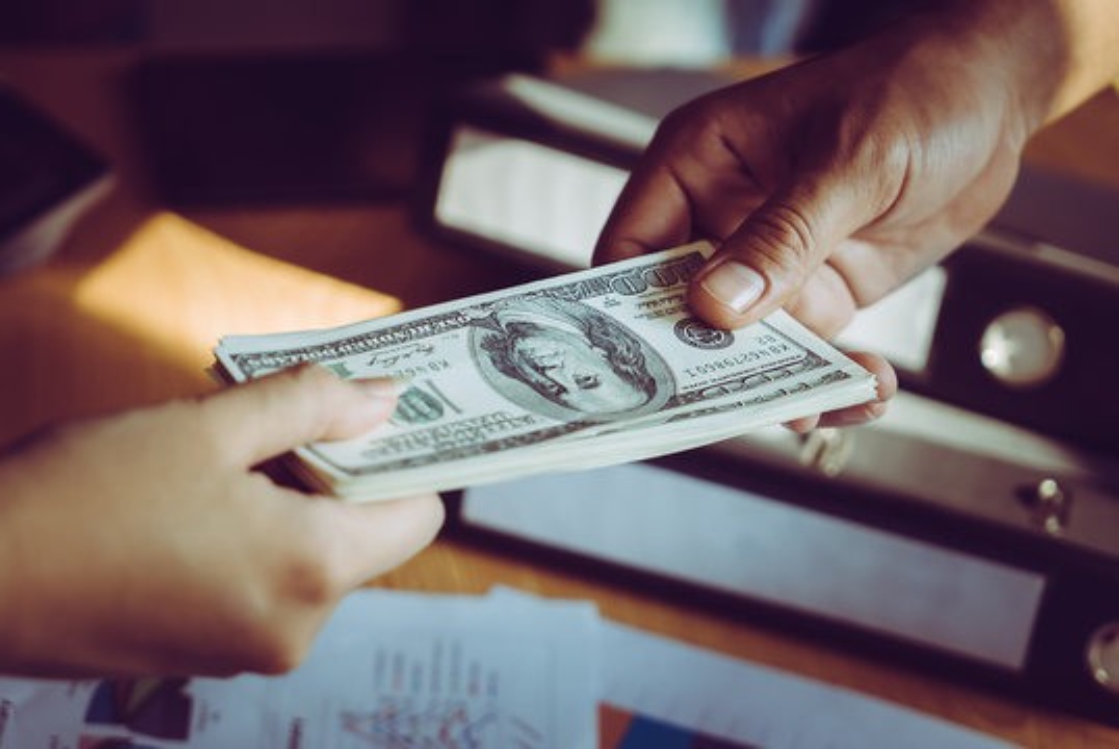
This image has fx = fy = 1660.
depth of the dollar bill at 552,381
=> about 40.6cm
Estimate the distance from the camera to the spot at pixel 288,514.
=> about 34.2cm
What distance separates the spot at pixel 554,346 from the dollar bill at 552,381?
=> about 1.5cm
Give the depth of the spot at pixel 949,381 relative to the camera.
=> about 47.0cm
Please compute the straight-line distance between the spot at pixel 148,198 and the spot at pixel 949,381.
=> about 29.1cm
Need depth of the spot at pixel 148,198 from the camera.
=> about 58.9cm
